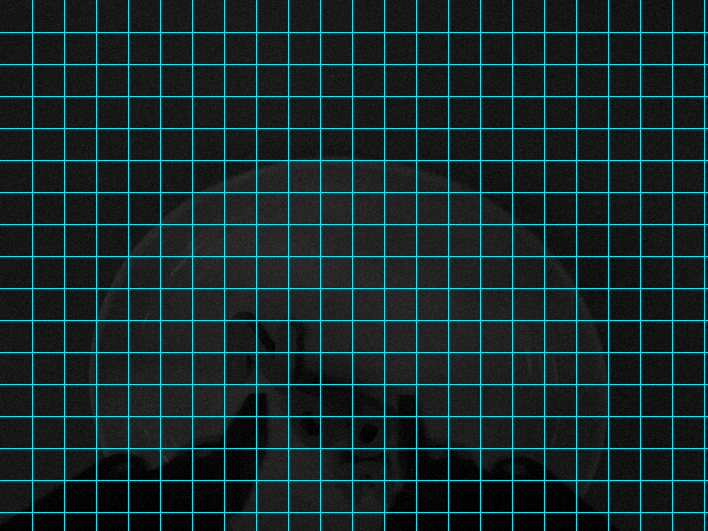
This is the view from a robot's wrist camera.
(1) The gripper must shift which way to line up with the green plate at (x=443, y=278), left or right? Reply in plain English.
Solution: From the hand's current position, the green plate at (x=443, y=278) is to the right.
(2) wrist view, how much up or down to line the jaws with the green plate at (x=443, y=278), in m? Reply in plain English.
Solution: On the wrist cam picture, the green plate at (x=443, y=278) is away from where the fingers aim, vertically, by 0.058 m up.
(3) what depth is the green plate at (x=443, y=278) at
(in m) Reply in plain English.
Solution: The estimated depth of the green plate at (x=443, y=278) from the camera is 0.169 m.
